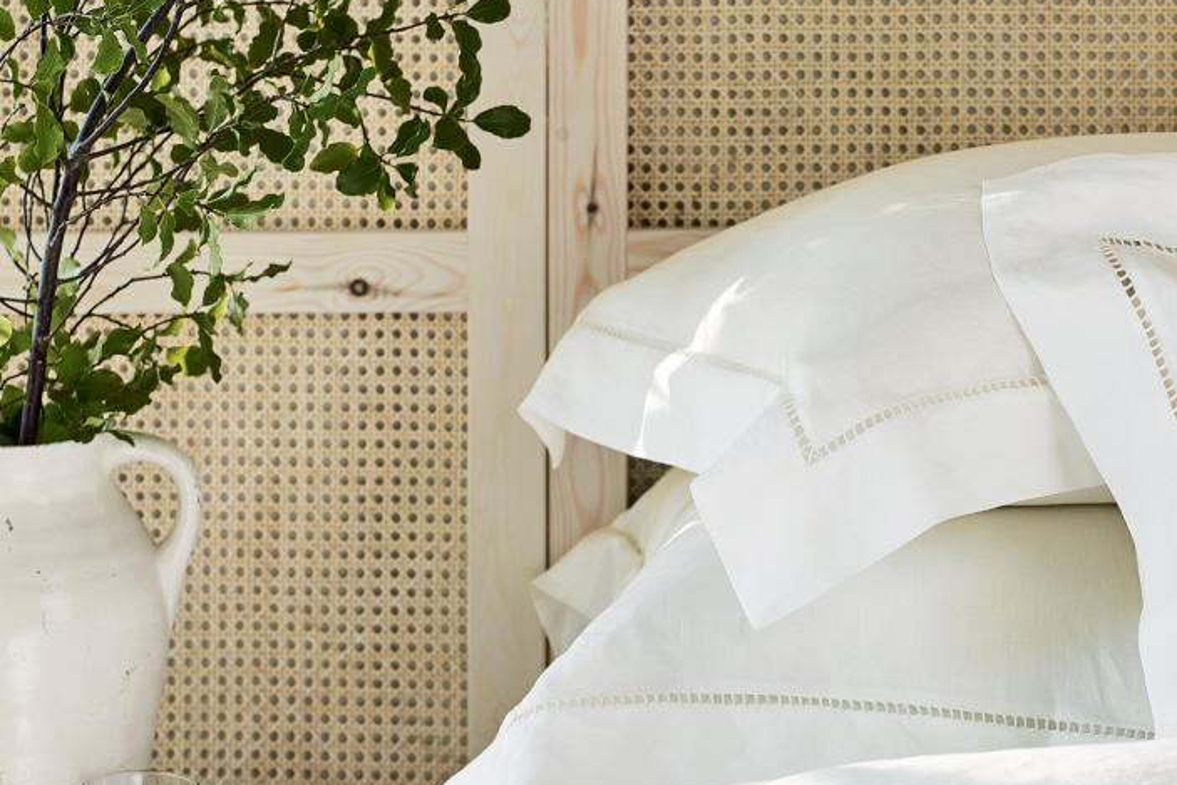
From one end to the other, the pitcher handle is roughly 12 cm.
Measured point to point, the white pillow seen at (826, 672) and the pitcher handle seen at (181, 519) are 43 cm apart.
